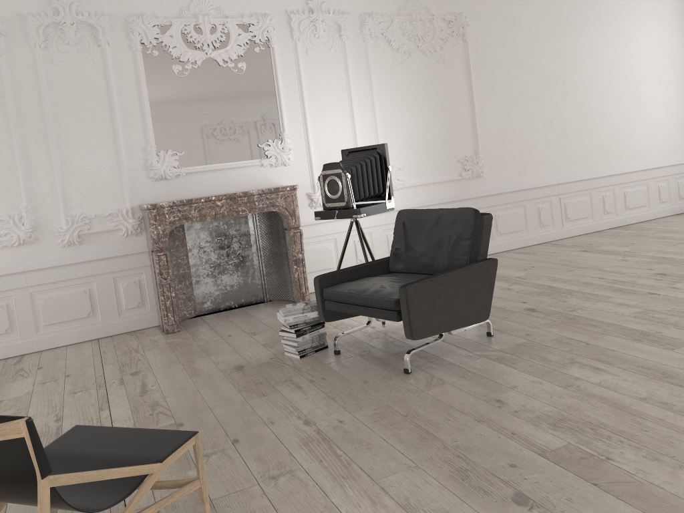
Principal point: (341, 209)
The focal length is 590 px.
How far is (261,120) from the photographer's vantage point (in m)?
6.40

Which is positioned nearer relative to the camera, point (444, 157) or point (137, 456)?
point (137, 456)

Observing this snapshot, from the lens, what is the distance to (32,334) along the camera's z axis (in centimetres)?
551

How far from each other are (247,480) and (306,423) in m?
0.58

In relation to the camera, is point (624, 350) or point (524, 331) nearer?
point (624, 350)

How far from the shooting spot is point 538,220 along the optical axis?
801 centimetres

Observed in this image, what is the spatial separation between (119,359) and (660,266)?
202 inches

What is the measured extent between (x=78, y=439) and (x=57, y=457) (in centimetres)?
12

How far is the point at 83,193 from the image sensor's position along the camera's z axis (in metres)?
5.68

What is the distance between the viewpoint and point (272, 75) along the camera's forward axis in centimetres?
644

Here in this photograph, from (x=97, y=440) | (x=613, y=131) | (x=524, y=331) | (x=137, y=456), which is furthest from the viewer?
(x=613, y=131)

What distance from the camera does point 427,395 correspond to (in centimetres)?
340

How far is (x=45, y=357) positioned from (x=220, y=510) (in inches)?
140

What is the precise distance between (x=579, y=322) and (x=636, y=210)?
516cm

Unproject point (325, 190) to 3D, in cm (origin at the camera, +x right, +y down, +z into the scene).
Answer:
(-14, -16, 500)

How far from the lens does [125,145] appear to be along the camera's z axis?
5.83 meters

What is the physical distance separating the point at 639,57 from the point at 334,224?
18.0 ft

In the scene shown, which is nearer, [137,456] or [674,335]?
[137,456]

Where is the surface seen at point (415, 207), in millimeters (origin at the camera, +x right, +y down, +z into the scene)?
(895, -23, 7163)

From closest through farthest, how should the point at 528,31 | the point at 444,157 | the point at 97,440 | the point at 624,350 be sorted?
the point at 97,440, the point at 624,350, the point at 444,157, the point at 528,31

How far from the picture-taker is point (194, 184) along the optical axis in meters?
6.11

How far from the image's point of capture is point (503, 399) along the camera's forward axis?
3.22 metres

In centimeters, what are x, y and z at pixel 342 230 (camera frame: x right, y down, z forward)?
(0, 25, 678)
